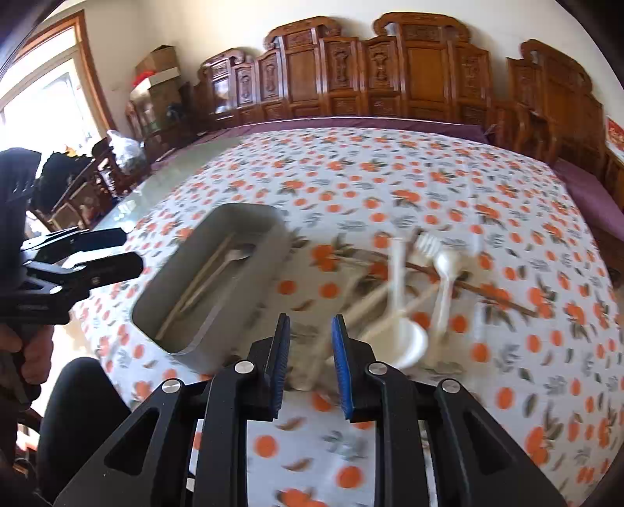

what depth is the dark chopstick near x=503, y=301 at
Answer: 8 in
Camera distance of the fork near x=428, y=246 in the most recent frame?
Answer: 10 in
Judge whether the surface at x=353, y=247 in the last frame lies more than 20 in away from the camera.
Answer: no
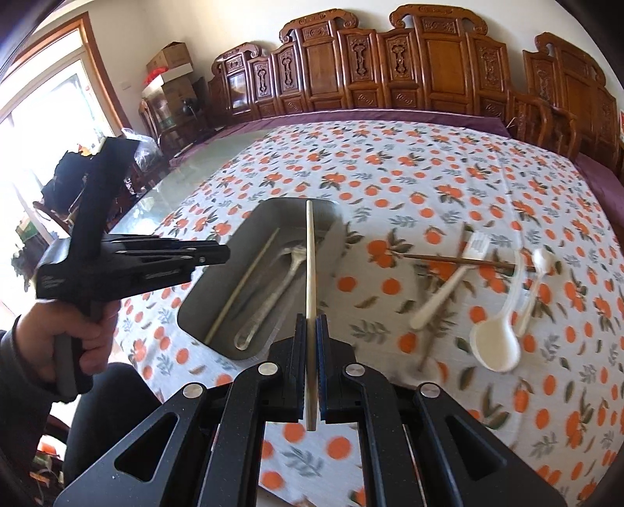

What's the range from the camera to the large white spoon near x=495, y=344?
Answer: 6 in
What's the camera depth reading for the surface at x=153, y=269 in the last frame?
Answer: 5 in
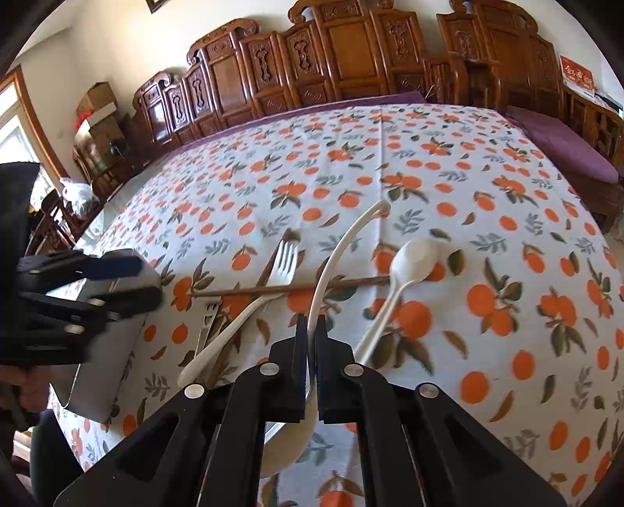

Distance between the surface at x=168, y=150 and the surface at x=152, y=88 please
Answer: 21 in
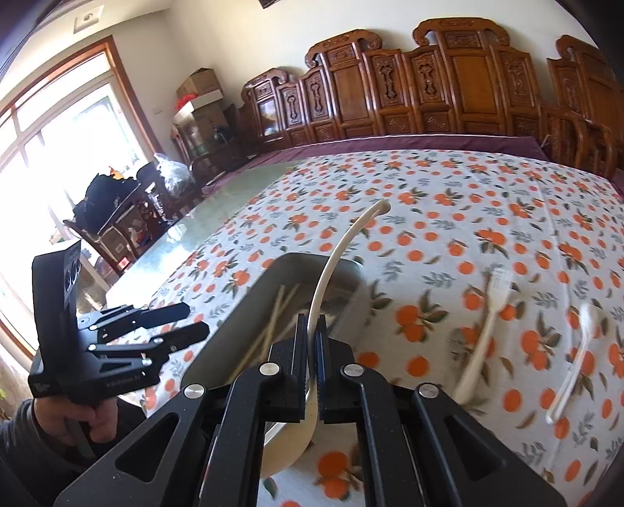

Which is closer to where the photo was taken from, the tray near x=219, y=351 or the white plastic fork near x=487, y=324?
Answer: the white plastic fork
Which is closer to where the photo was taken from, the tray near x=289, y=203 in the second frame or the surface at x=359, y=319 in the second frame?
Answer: the surface at x=359, y=319 in the second frame
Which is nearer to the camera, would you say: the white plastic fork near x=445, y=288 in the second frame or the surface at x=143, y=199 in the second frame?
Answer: the white plastic fork near x=445, y=288 in the second frame
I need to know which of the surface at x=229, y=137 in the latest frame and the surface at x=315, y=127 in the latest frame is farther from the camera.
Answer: the surface at x=229, y=137 in the latest frame
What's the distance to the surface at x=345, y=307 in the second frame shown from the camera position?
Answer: 10 in
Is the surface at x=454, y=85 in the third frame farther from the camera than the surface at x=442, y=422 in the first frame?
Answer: yes
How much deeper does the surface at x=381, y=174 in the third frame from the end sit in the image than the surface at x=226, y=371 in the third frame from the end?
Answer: 7 in
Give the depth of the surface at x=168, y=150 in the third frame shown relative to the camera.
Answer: 56 in
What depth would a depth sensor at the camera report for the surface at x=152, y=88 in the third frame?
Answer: 43 in
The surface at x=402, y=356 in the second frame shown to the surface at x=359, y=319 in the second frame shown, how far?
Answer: 2 in
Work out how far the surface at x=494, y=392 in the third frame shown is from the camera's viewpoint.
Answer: 4 in
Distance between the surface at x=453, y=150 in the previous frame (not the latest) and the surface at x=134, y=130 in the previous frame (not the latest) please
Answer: 88 in
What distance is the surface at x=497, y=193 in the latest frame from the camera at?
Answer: 13 in
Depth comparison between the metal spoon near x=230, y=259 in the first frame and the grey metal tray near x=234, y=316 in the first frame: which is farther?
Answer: the metal spoon
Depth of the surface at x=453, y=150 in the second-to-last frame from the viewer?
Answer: 11 in
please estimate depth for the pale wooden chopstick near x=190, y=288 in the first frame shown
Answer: 11 in
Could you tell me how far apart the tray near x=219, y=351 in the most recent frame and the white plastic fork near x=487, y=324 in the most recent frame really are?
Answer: 11 in
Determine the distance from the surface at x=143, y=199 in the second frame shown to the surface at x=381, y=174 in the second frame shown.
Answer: 32 in
